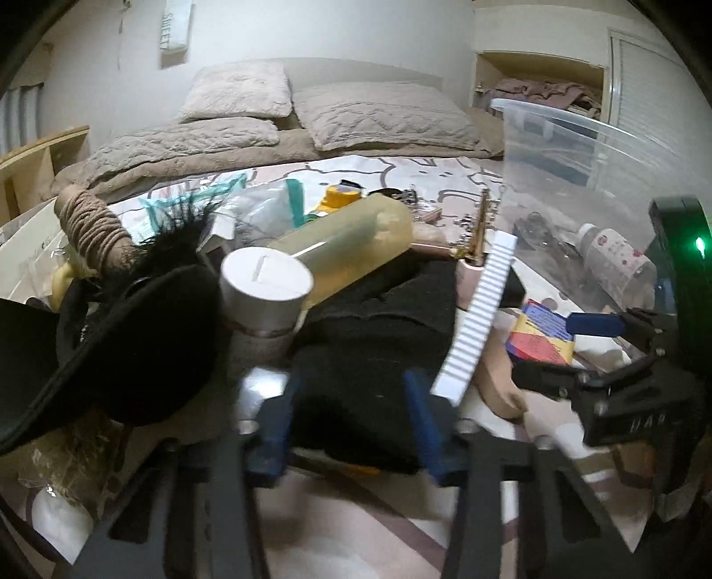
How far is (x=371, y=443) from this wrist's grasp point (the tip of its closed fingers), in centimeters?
4.0

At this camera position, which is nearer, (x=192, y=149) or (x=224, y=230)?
(x=224, y=230)

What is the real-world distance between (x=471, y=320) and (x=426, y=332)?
0.028 m

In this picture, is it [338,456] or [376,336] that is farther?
[376,336]

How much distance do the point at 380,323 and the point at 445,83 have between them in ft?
5.088

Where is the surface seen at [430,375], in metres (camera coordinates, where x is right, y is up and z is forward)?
(0.040, -0.036, 0.134)

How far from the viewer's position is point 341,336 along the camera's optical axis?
153mm

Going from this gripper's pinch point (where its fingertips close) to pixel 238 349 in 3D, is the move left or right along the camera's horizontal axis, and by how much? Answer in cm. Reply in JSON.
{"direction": "left", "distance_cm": 6.2}

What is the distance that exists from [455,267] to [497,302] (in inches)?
3.79

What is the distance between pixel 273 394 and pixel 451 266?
0.192m

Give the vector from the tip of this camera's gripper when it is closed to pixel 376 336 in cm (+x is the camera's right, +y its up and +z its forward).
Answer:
(1.3, 1.8, 1.9)

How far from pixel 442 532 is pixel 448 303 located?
0.474ft

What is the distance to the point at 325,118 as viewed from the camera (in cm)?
71.9

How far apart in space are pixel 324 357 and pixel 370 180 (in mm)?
498

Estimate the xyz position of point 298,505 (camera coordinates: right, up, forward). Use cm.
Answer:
(-2.7, -10.1, 10.9)

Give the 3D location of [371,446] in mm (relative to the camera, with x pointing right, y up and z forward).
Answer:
(7, -54, 96)

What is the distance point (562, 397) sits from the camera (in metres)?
0.100

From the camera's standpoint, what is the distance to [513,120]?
23.1 cm

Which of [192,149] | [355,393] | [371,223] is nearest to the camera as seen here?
[355,393]

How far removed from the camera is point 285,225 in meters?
0.256

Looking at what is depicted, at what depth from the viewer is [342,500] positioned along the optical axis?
11.3 centimetres

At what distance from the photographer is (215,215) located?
17.2cm

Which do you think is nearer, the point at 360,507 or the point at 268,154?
the point at 360,507

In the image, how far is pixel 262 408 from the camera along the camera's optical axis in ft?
0.287

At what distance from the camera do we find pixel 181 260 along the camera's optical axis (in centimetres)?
14.6

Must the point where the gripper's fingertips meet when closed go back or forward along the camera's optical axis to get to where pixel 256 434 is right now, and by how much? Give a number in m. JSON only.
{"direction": "back", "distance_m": 0.058}

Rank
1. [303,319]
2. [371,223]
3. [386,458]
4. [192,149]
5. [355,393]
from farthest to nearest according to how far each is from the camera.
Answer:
[192,149] > [371,223] > [303,319] > [355,393] > [386,458]
